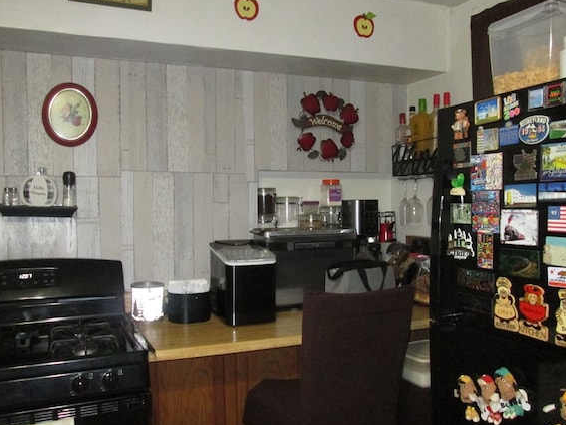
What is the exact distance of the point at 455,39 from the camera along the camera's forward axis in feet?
8.29

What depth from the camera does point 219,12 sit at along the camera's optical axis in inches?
84.0

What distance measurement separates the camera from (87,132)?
7.17ft

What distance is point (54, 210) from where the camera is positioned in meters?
2.08

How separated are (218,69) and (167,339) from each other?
1288 millimetres

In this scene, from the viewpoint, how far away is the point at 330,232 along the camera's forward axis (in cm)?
233

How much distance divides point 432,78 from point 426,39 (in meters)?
0.22

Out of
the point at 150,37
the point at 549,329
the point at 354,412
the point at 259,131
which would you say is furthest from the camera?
the point at 259,131

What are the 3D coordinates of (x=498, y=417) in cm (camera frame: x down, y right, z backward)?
(60, 63, -148)

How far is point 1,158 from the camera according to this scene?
2.07 meters

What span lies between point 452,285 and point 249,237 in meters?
1.12

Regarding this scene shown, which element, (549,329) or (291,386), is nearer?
(549,329)

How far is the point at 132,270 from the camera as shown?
7.51 ft

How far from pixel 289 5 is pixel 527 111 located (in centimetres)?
125

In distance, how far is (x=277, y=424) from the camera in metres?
1.72

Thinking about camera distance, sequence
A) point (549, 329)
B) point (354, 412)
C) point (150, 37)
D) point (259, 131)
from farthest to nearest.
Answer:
point (259, 131)
point (150, 37)
point (354, 412)
point (549, 329)

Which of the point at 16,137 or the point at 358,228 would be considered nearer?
the point at 16,137

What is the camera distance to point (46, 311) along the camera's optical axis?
2.03 m

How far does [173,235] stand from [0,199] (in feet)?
2.38

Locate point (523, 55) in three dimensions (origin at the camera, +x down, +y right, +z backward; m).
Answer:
(-0.52, 0.80, -1.70)

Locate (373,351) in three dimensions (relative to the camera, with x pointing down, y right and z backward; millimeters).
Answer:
(445, 292, -1621)

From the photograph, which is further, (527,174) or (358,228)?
(358,228)

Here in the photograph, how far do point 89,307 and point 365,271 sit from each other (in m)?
1.18
